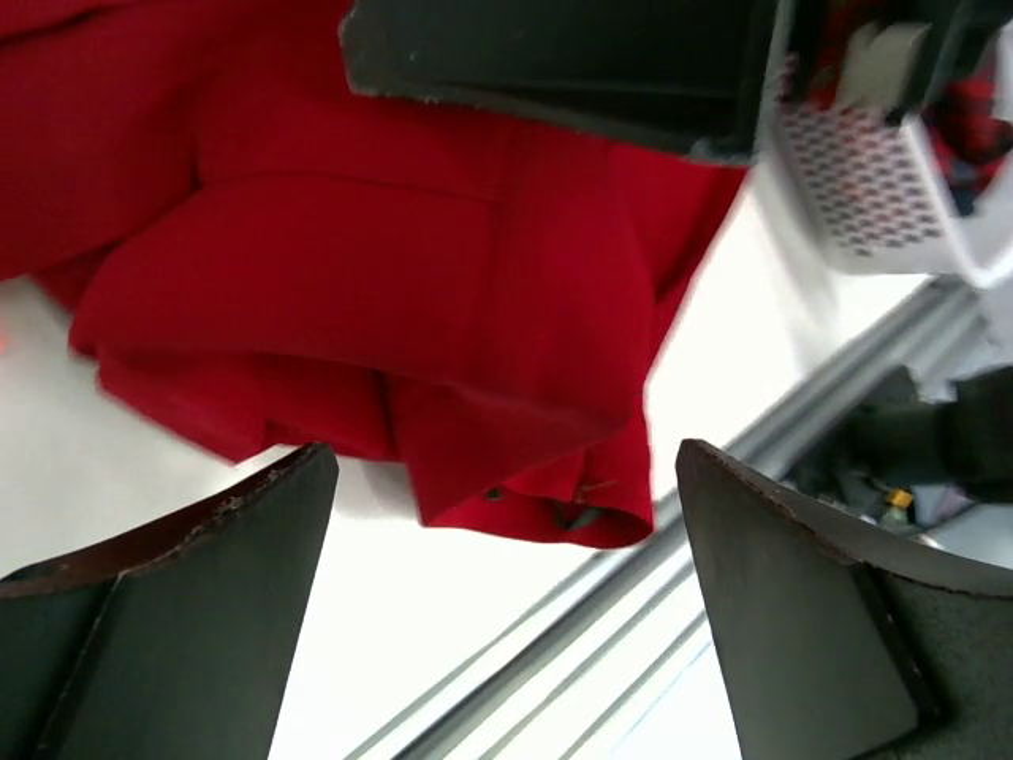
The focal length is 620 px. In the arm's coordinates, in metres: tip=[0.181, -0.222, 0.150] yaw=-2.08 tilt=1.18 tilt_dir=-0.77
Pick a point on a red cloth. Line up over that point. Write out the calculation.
Red cloth: pixel (290, 260)
Where the gripper would land: (333, 484)
Offset right in the image ≈ -0.043 m
Offset up in the image ≈ 0.061 m
Image right, in the arm's axes = (cos(yaw), sin(yaw)) = (cos(-2.08), sin(-2.08)) = (-0.487, -0.873)
Image up, in the arm's axes = (-sin(yaw), cos(yaw)) = (0.873, -0.487)
Move = offset right * image right + offset up * image up = -0.043 * (-0.487, -0.873) + 0.061 * (0.873, -0.487) = (0.074, 0.008) m
New position = tip + move = (0.181, -0.222) + (0.074, 0.008) = (0.255, -0.214) m
Length of the move = sqrt(0.074^2 + 0.008^2) = 0.074 m
Lined up before the move (within 0.02 m)? 0.074 >= 0.02, so no
